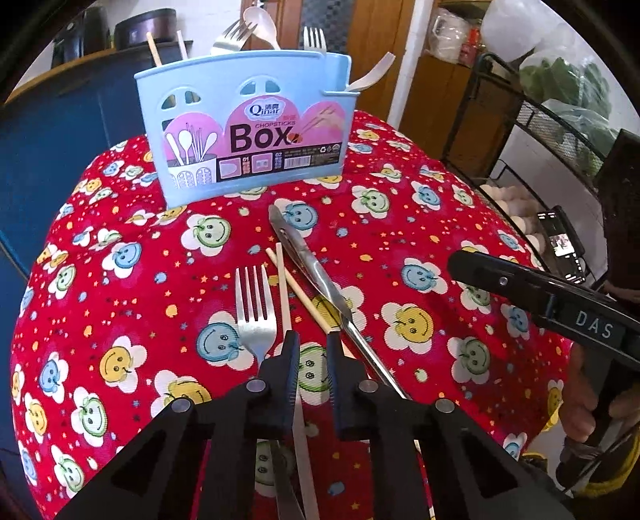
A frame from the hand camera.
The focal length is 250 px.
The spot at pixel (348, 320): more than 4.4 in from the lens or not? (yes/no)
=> Yes.
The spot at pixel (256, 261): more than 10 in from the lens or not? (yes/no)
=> No.
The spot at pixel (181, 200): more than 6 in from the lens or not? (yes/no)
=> Yes.
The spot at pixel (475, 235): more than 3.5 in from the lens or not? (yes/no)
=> Yes.
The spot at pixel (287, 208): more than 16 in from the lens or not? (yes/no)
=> No.
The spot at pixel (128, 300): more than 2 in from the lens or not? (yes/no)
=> Yes.
